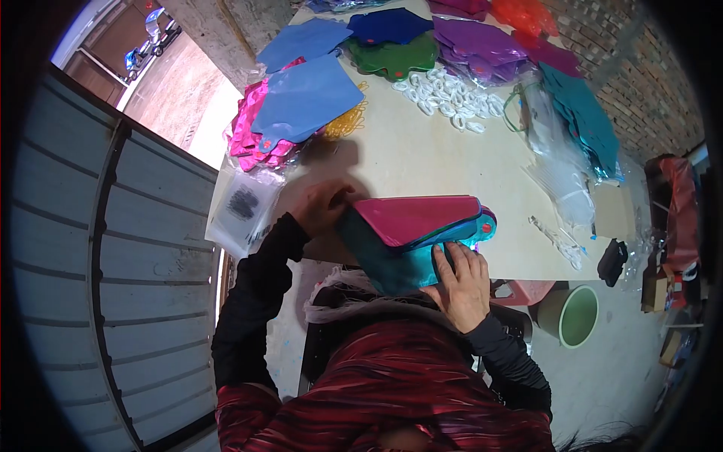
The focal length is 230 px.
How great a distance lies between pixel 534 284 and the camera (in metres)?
0.606

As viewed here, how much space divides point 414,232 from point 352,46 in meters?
0.466

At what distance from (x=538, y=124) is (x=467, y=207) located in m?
0.251

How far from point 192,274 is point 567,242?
5.248ft

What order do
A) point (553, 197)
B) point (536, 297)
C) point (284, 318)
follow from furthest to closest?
point (284, 318) > point (536, 297) > point (553, 197)

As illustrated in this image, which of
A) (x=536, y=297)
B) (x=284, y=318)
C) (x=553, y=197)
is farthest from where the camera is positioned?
(x=284, y=318)

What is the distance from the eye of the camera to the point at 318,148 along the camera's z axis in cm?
41.8

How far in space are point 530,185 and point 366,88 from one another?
38.5 centimetres

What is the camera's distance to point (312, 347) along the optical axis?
1.609 ft

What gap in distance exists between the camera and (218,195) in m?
0.436

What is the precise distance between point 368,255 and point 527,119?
1.437ft

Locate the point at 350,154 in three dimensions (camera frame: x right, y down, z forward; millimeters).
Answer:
(-29, -127, 408)

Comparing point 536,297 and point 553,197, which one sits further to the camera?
point 536,297

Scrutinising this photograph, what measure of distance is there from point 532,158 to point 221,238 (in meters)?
0.653

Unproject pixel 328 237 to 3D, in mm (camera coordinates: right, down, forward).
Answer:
(-65, 22, 393)

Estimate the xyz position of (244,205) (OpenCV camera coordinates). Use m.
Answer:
(-0.246, -0.039, 0.418)

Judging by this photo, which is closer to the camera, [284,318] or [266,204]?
[266,204]

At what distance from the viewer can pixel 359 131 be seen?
1.364 ft

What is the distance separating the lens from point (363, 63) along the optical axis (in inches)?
16.26

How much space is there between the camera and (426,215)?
13.64 inches

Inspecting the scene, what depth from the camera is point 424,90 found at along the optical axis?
404 millimetres

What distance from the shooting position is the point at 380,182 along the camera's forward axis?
390 millimetres
